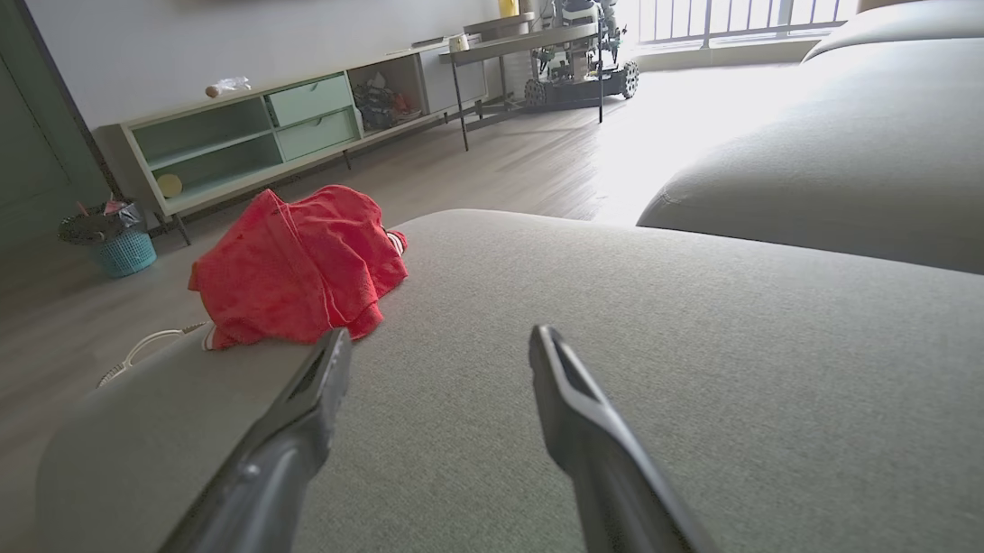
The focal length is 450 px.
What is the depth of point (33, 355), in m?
1.286
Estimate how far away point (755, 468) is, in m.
0.168
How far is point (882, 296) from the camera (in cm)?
24.3
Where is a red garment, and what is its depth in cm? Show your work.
Location: (293, 278)
Edge pixels: (192, 273), (402, 259)
Size in the image = √((402 − 192)² + (273 − 259)²) = 210 px
Real size ≈ 16.7 cm
Distance = focal length × real size / size in the image = 450 × 16.7 / 210 = 35.8 cm
